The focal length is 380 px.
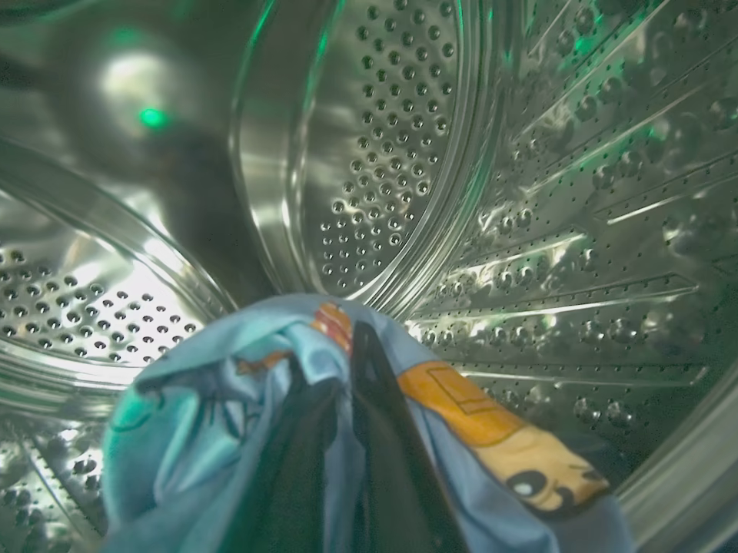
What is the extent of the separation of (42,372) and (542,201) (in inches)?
14.89

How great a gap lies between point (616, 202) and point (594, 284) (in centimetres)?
4.5

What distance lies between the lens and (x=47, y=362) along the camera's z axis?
0.270m

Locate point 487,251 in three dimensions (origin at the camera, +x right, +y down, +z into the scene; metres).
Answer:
(0.084, -0.018, 0.270)

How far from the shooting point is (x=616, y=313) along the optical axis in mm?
196

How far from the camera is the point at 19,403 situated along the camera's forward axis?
25.5 centimetres

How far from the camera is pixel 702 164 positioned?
16.6 centimetres

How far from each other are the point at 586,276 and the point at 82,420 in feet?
1.179

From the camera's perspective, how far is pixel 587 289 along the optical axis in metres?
0.210

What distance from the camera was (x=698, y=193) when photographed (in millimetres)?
167

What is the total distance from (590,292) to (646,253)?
0.110 ft

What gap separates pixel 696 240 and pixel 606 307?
0.050m

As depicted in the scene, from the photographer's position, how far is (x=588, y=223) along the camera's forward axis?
21.2 centimetres

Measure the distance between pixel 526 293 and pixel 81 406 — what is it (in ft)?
1.095

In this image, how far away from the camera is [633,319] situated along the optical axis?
18.9 centimetres

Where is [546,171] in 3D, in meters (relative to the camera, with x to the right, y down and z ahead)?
(0.111, -0.066, 0.236)

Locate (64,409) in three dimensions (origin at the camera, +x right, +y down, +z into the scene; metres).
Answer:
(-0.230, 0.101, 0.270)

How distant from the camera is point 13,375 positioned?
258 millimetres
